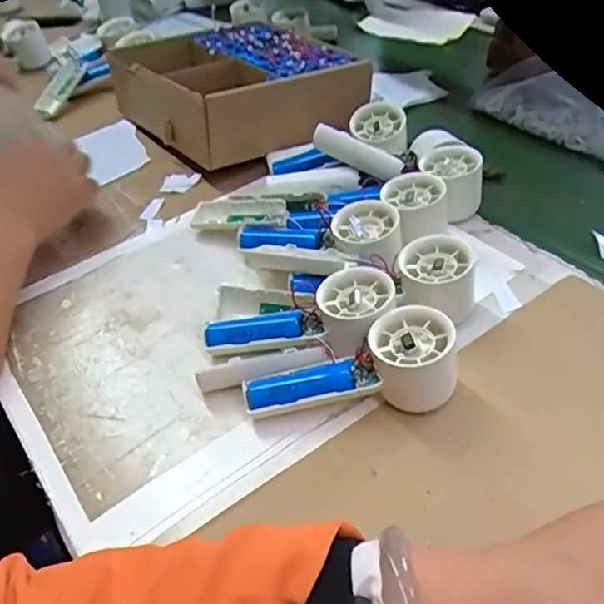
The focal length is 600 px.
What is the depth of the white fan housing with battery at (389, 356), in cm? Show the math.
Edges: (243, 383), (457, 376)
Real size ≈ 15.2 cm
Size in pixels = √((457 - 243)² + (383 - 376)²) = 214 px
Distance from the camera = focal length · real size / size in pixels = 600 · 15.2 / 214 = 42.6 cm
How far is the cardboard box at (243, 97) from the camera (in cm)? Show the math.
Edges: (124, 116), (372, 67)
Real size ≈ 31.2 cm
Size in pixels = √((372 - 124)² + (116 - 67)²) = 253 px
Distance from the camera = focal length · real size / size in pixels = 600 · 31.2 / 253 = 74.0 cm
